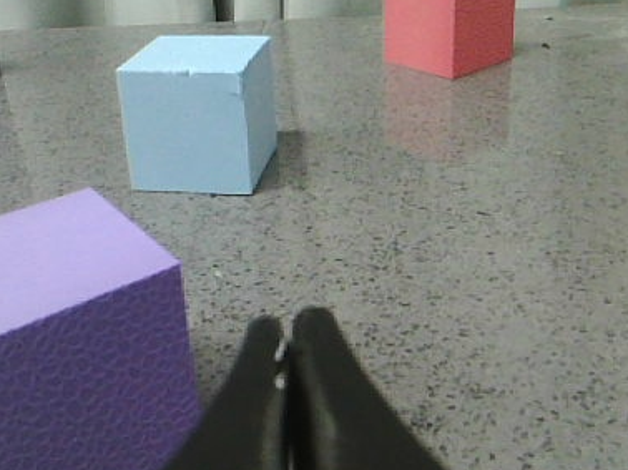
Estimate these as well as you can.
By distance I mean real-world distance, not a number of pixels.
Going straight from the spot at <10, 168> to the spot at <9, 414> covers 25.6cm.
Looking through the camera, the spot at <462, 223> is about 35.0cm away.
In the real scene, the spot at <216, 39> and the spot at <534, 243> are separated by 18.4cm, point to point.
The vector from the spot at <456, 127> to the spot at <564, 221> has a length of 11.6cm.
